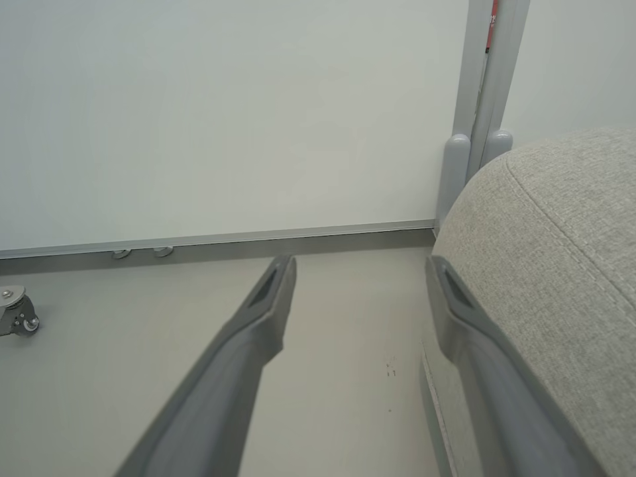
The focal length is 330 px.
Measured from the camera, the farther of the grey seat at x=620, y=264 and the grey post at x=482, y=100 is the grey post.
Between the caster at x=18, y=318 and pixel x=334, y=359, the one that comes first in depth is pixel x=334, y=359.
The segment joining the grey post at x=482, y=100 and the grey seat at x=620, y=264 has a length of 403 millimetres.
